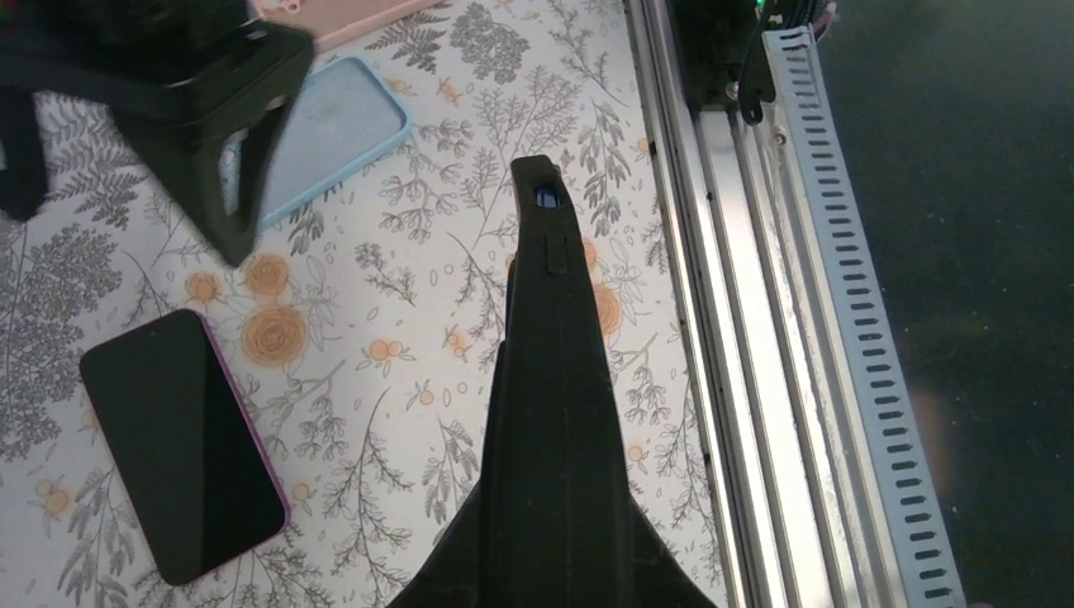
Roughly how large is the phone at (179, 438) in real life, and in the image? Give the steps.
Physical size ≈ 14.4 cm
Endpoints: (132, 331), (232, 557)
Size in pixels = √((232 - 132)² + (557 - 331)²) = 247 px
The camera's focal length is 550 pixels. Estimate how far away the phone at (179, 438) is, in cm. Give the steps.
Depth = focal length × physical size / size in pixels = 550 × 14.4 / 247 = 32.1 cm
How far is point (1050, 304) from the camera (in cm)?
40.6
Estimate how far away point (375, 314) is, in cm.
35.2
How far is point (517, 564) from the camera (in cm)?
6.1
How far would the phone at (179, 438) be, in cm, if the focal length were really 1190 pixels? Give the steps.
Depth = focal length × physical size / size in pixels = 1190 × 14.4 / 247 = 69.4 cm
